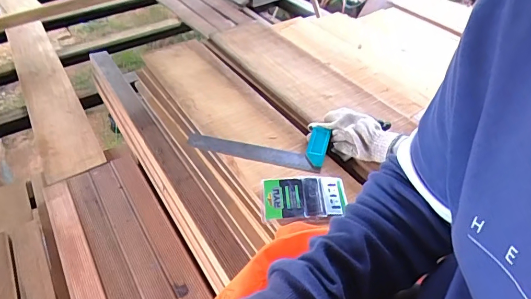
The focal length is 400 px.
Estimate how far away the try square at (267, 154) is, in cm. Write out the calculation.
Edge pixels: (191, 134), (324, 160)
True span ≈ 29.0 cm
Span in pixels = √((324 - 191)² + (160 - 134)²) = 136 px
Distance = focal length · true span / span in pixels = 400 · 29.0 / 136 = 85.3 cm
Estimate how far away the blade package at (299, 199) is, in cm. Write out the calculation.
Edge pixels: (262, 203), (346, 196)
True span ≈ 15.3 cm
Span in pixels = √((346 - 262)² + (203 - 196)²) = 84 px
Distance = focal length · true span / span in pixels = 400 · 15.3 / 84 = 72.9 cm
